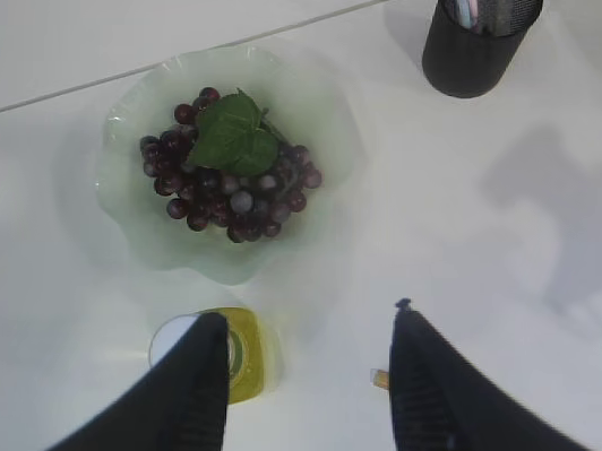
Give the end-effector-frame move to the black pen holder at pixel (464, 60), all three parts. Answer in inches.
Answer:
Right: 5.5 inches, then up: 0.7 inches, then forward: 15.8 inches.
